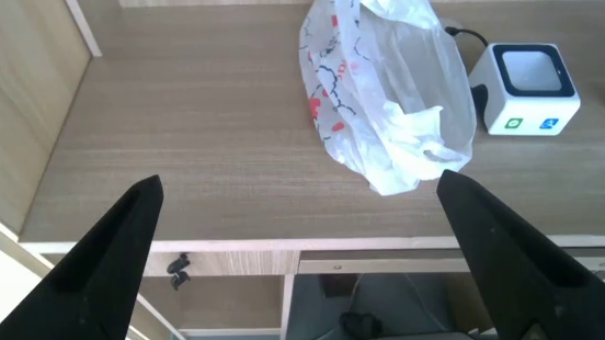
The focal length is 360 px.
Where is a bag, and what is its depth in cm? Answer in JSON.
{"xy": [404, 91], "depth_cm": 51.5}
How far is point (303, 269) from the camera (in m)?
0.526
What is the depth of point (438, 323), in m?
1.047
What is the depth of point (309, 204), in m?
0.428
